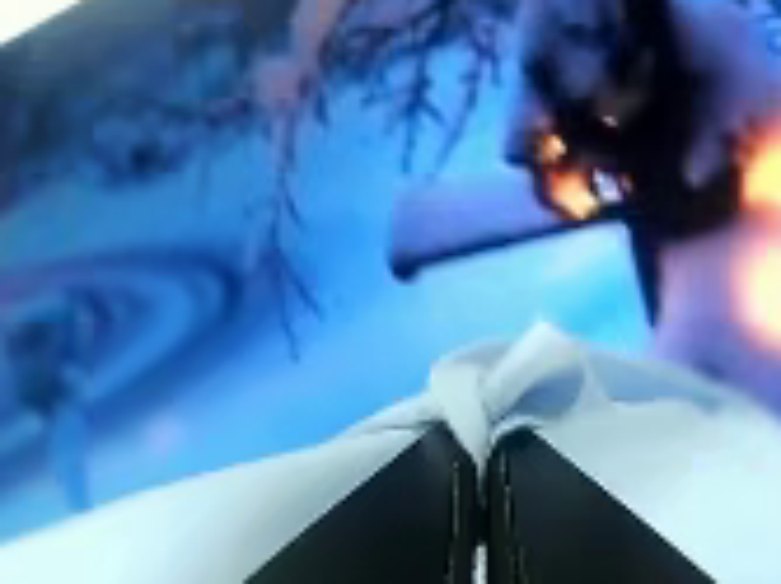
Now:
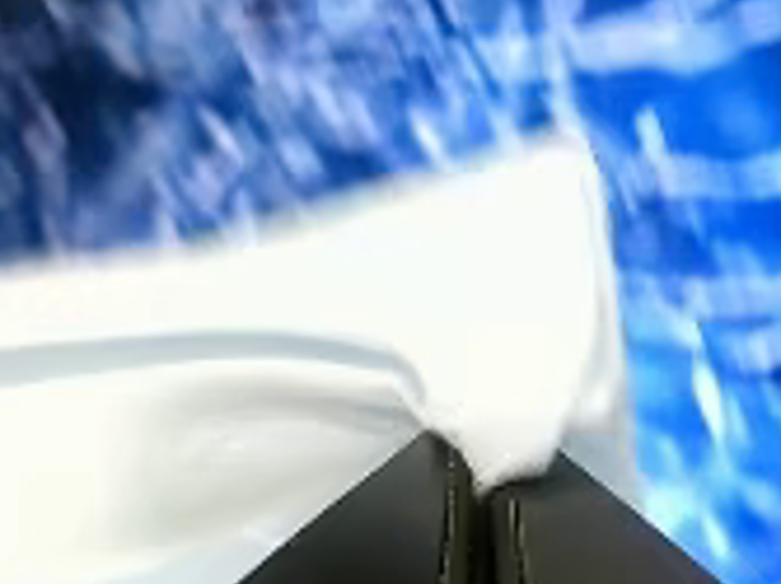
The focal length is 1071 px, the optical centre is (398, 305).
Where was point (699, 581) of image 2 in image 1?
on the gripper
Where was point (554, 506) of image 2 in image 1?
on the gripper
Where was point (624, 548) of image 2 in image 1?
on the gripper
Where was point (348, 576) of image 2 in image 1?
on the gripper
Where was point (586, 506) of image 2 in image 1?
on the gripper
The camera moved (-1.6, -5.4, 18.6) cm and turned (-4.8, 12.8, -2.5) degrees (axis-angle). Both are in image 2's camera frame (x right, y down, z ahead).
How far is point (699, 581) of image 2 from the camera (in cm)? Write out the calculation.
In image 1: it moves with the camera, so can't triangulate
Depth ≈ 11.5 cm
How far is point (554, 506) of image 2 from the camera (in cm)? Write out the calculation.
In image 1: it moves with the camera, so can't triangulate
Depth ≈ 13.5 cm
